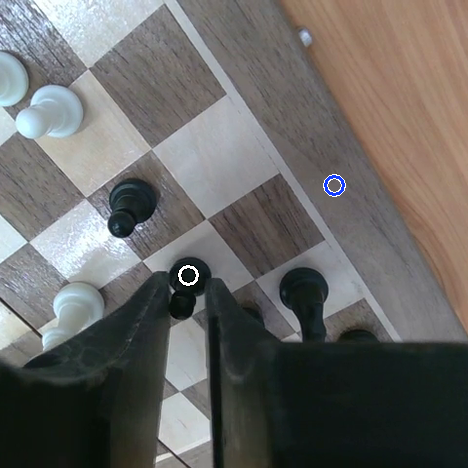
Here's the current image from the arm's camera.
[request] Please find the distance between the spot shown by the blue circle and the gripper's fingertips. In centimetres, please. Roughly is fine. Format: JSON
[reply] {"estimate_cm": 6}
